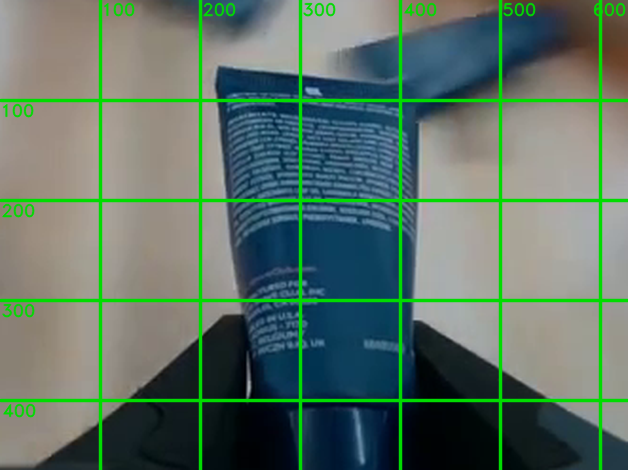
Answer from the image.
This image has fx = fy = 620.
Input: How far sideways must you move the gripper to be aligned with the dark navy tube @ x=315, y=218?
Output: 0.3 cm left
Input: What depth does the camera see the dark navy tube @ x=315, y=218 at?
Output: 8.8 cm
